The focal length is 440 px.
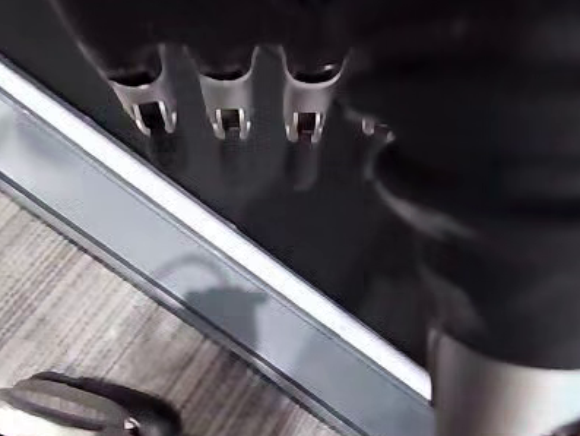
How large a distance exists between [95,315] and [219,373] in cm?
16.8

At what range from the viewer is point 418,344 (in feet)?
1.486

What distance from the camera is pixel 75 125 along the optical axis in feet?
1.493

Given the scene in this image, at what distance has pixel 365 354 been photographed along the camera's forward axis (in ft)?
1.439

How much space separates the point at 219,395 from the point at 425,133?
1.708 ft

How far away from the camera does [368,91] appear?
0.226 ft

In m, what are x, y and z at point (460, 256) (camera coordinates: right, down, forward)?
(0.027, 0.006, 0.071)

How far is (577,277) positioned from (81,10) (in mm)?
97

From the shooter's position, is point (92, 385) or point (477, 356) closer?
point (477, 356)

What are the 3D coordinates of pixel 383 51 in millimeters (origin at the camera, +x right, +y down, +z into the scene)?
(13, -22, 64)

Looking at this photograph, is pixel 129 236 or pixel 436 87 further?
pixel 129 236

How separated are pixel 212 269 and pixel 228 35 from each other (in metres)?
0.369

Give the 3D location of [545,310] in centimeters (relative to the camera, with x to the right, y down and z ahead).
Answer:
(4.1, 1.5, 7.0)

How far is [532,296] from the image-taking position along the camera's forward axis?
6.9 centimetres

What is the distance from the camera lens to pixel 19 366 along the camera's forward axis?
491 mm

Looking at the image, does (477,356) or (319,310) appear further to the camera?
(319,310)

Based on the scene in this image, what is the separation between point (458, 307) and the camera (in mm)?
77

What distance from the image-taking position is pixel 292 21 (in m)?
0.078

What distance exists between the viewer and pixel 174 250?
440mm

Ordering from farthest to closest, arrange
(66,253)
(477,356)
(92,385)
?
1. (66,253)
2. (92,385)
3. (477,356)

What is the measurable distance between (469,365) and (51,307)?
0.549 m

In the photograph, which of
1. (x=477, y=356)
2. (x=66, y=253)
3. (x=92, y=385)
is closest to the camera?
(x=477, y=356)

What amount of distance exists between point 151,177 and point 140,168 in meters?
0.013
